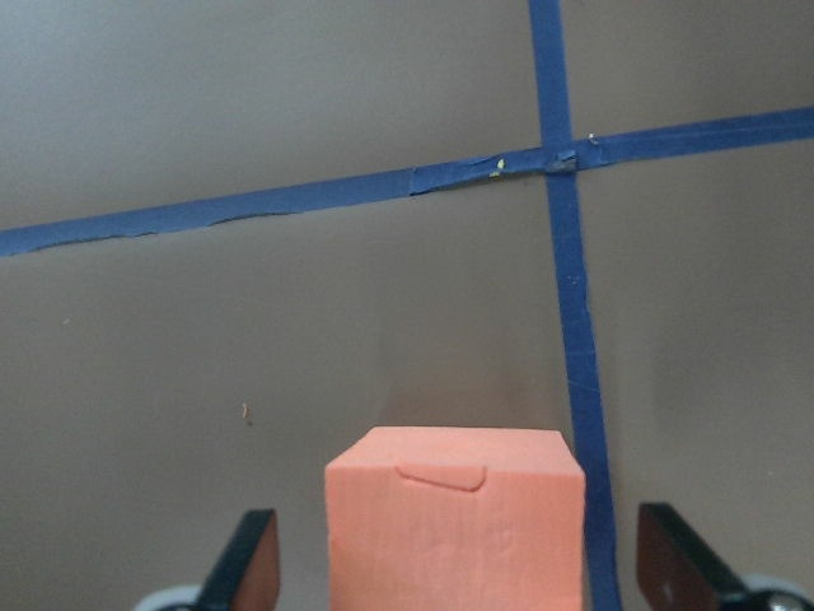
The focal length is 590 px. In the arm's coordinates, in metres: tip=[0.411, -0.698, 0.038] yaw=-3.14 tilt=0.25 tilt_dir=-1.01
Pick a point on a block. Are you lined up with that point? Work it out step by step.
Block: pixel (455, 530)
Where the gripper would land: (453, 520)
Error right in the image ≈ 0.003 m
Error up in the image ≈ 0.004 m
Image right, in the arm's axes = (cos(yaw), sin(yaw)) = (cos(-3.14), sin(-3.14)) = (-1.000, -0.002)
Image up, in the arm's axes = (-sin(yaw), cos(yaw)) = (0.002, -1.000)
Move = error right × image right + error up × image up = 0.003 × (-1.000, -0.002) + 0.004 × (0.002, -1.000) = (-0.003, -0.004) m
Target = tip + move = (0.411, -0.698) + (-0.003, -0.004) = (0.408, -0.702) m
Distance to move = √((-0.003)² + (-0.004)²) = 0.005 m
Lined up (within 0.02 m)? 0.005 < 0.02, so yes
